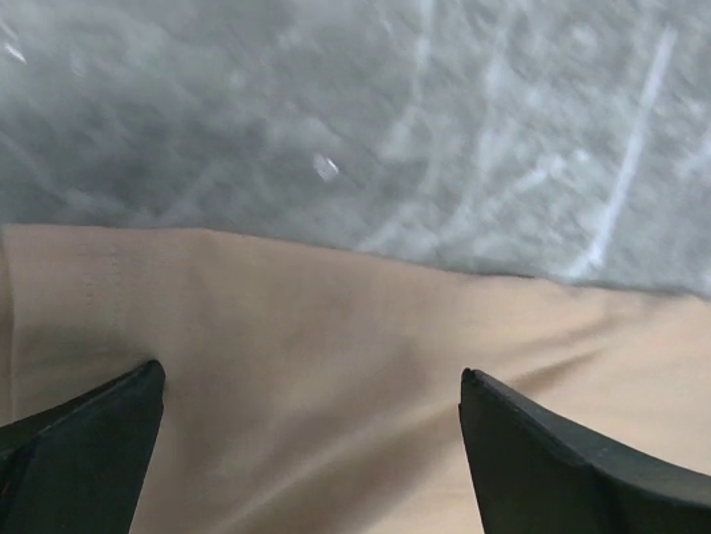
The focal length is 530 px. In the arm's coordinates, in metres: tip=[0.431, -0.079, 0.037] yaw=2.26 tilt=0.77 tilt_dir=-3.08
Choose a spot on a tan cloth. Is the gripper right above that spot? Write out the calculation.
Tan cloth: pixel (308, 507)
Spot straight below the gripper: (273, 351)
Gap right in the picture ≈ 0.013 m
Gap up in the picture ≈ -0.063 m
Picture right, in the arm's axes = (cos(yaw), sin(yaw)) = (cos(2.26), sin(2.26)) = (-0.636, 0.772)
Picture up, in the arm's axes = (-sin(yaw), cos(yaw)) = (-0.772, -0.636)
Move = gap right × picture right + gap up × picture up = 0.013 × (-0.636, 0.772) + (-0.063) × (-0.772, -0.636) = (0.040, 0.050) m
New position = tip + move = (0.431, -0.079) + (0.040, 0.050) = (0.471, -0.029) m
Length of the move = √(0.040² + 0.050²) = 0.064 m
Lined up (within 0.02 m)? 0.064 ≥ 0.02, so no
